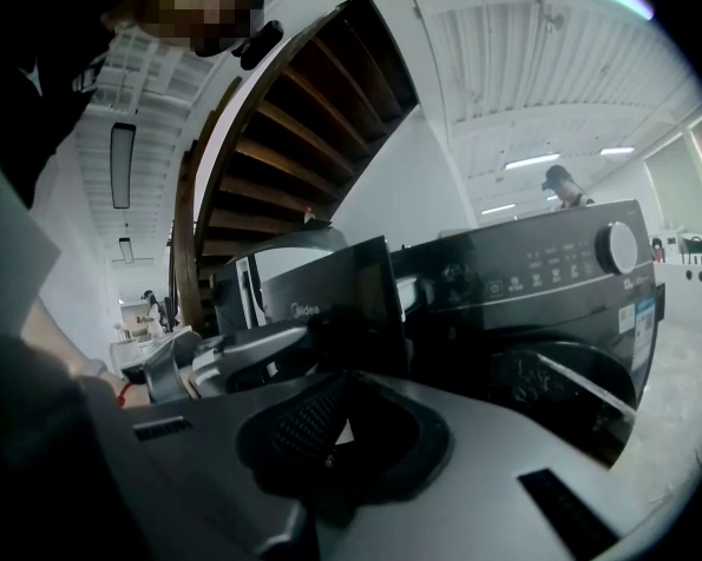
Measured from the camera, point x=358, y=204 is 74 inches away.
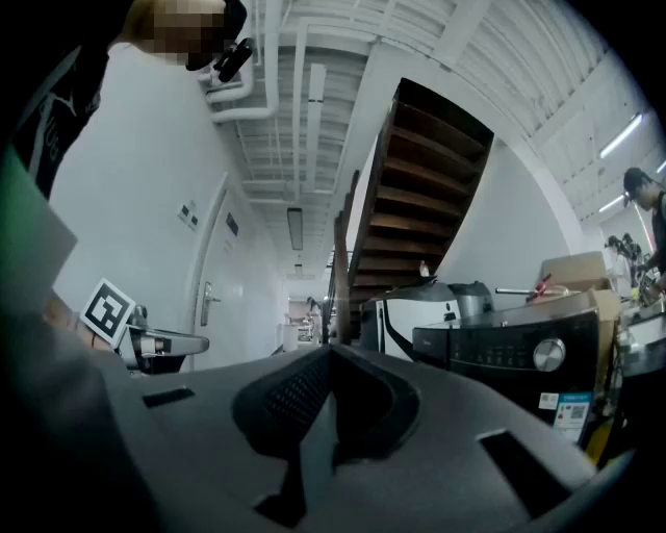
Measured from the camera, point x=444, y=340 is 16 inches away.
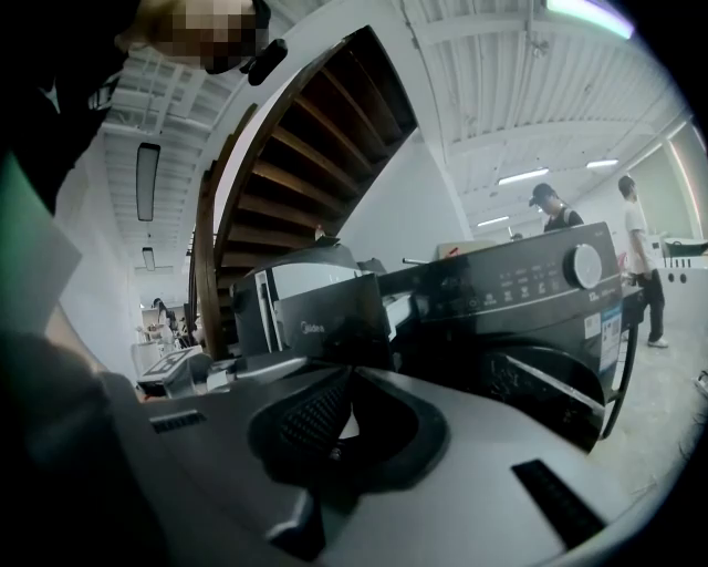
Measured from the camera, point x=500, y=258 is 8 inches away.
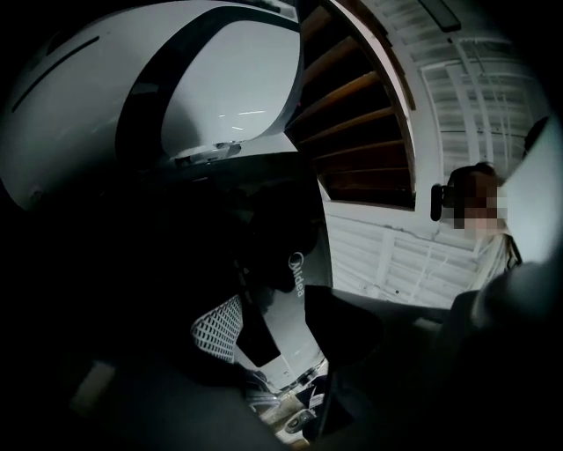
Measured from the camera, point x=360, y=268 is 89 inches away.
